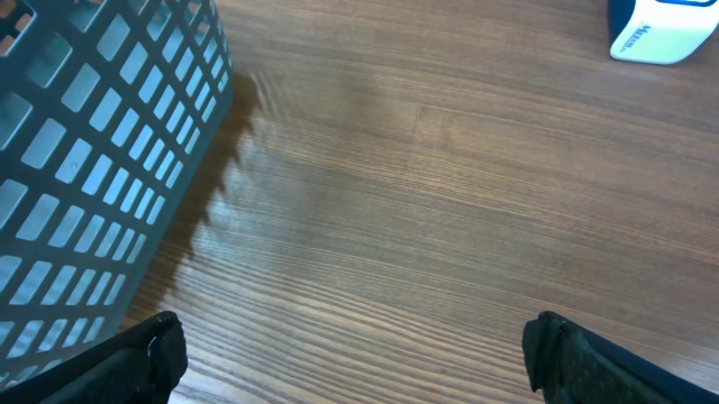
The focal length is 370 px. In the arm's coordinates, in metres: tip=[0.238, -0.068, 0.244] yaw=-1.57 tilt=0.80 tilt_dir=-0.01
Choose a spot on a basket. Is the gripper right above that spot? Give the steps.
Basket: at (116, 66)
Spot straight below the gripper: (355, 332)
Offset right in the image ≈ -0.148 m
Offset up in the image ≈ 0.150 m
Image right, in the arm's axes = (cos(yaw), sin(yaw)) = (cos(-1.57), sin(-1.57)) = (0.001, -1.000)
Image up, in the arm's axes = (-sin(yaw), cos(yaw)) = (1.000, 0.001)
Move = offset right × image right + offset up × image up = -0.148 × (0.001, -1.000) + 0.150 × (1.000, 0.001) = (0.150, 0.148) m
Target = tip + move = (0.238, -0.068) + (0.150, 0.148) = (0.388, 0.080) m
Length of the move = √(0.150² + 0.148²) = 0.211 m
Lined up (within 0.02 m)? 0.211 ≥ 0.02, so no
